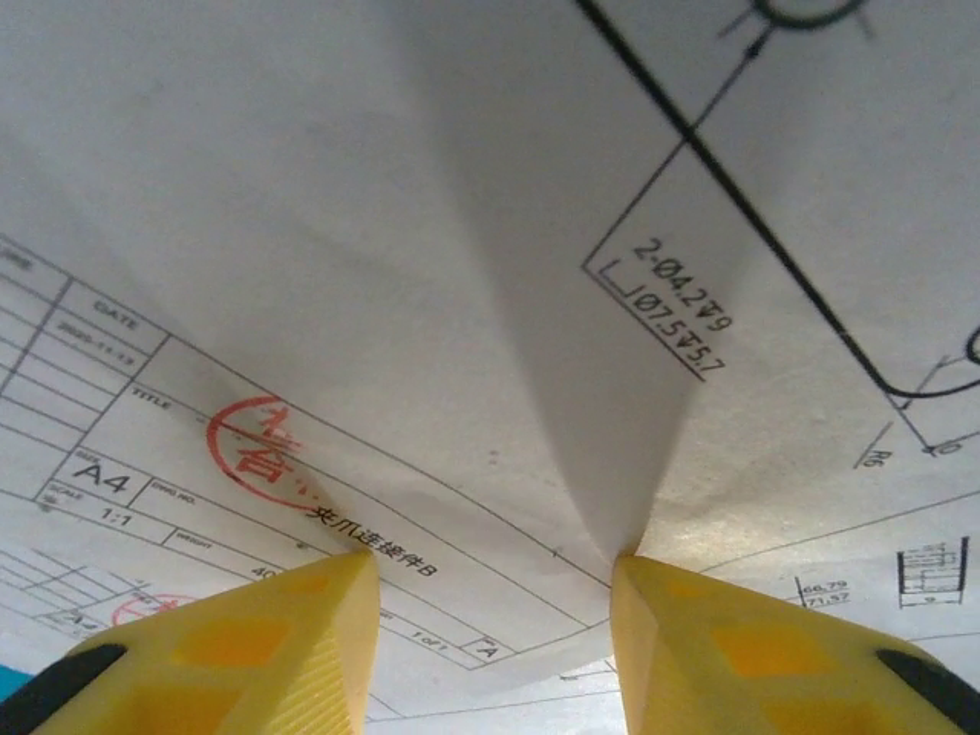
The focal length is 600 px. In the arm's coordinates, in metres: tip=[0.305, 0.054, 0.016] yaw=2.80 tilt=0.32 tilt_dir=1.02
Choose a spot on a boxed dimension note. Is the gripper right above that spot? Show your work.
Boxed dimension note: pixel (674, 307)
Where the gripper would land: (495, 582)
Gap right in the image ≈ 0.017 m
Gap up in the image ≈ 0.054 m
Image right, in the arm's axes = (cos(yaw), sin(yaw)) = (cos(2.80), sin(2.80)) = (-0.942, 0.335)
Image up, in the arm's axes = (-sin(yaw), cos(yaw)) = (-0.335, -0.942)
Move = gap right × image right + gap up × image up = 0.017 × (-0.942, 0.335) + 0.054 × (-0.335, -0.942) = (-0.034, -0.045) m
Goal = tip + move = (0.305, 0.054) + (-0.034, -0.045) = (0.271, 0.009) m
Distance to move = √((-0.034)² + (-0.045)²) = 0.056 m
Lined up (within 0.02 m)? 0.056 ≥ 0.02, so no
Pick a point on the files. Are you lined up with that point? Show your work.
Files: pixel (429, 230)
Where the gripper would land: (495, 582)
Gap right in the image ≈ -0.006 m
Gap up in the image ≈ 0.062 m
Image right, in the arm's axes = (cos(yaw), sin(yaw)) = (cos(2.80), sin(2.80)) = (-0.942, 0.335)
Image up, in the arm's axes = (-sin(yaw), cos(yaw)) = (-0.335, -0.942)
Move = gap right × image right + gap up × image up = -0.006 × (-0.942, 0.335) + 0.062 × (-0.335, -0.942) = (-0.015, -0.060) m
Goal = tip + move = (0.305, 0.054) + (-0.015, -0.060) = (0.290, -0.006) m
Distance to move = √((-0.015)² + (-0.060)²) = 0.062 m
Lined up (within 0.02 m)? 0.062 ≥ 0.02, so no
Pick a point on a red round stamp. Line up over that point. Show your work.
Red round stamp: pixel (261, 449)
Where the gripper would land: (495, 582)
Gap right in the image ≈ -0.029 m
Gap up in the image ≈ 0.031 m
Image right, in the arm's axes = (cos(yaw), sin(yaw)) = (cos(2.80), sin(2.80)) = (-0.942, 0.335)
Image up, in the arm's axes = (-sin(yaw), cos(yaw)) = (-0.335, -0.942)
Move = gap right × image right + gap up × image up = -0.029 × (-0.942, 0.335) + 0.031 × (-0.335, -0.942) = (0.017, -0.039) m
Goal = tip + move = (0.305, 0.054) + (0.017, -0.039) = (0.322, 0.015) m
Distance to move = √(0.017² + (-0.039)²) = 0.043 m
Lined up before moving (within 0.02 m)? 0.043 ≥ 0.02, so no
